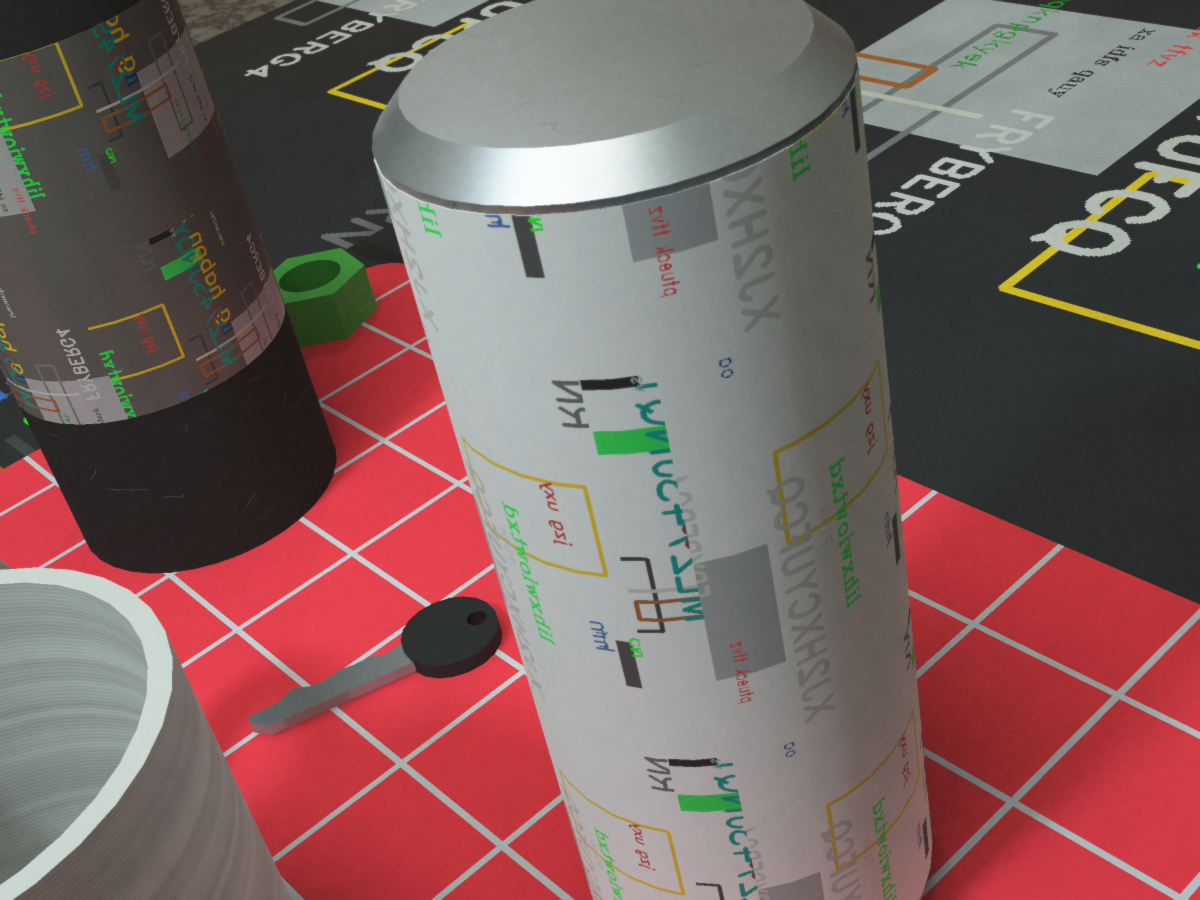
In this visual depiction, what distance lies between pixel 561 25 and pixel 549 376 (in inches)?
1.69

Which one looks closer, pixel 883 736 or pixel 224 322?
pixel 883 736

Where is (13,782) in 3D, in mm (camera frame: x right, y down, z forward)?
(-85, 48, 222)

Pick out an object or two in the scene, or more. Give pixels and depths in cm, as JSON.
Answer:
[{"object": "key", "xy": [421, 650], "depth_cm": 29.2}]

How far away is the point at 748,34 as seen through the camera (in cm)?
16.1

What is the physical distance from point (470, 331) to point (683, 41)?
1.50 inches

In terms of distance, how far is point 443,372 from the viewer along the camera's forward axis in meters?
0.174

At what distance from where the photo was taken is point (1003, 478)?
1.010 feet

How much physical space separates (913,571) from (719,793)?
108mm

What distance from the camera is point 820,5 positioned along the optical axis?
53.4cm

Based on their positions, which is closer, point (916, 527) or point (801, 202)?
point (801, 202)

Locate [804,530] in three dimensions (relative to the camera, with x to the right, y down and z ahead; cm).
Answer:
(2.3, 0.9, 17.3)

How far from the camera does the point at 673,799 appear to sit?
0.195m

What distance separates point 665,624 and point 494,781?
10.0cm

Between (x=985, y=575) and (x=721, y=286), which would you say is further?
(x=985, y=575)

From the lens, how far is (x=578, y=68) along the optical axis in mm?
162

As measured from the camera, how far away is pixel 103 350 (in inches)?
11.84

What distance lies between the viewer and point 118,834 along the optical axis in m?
0.166
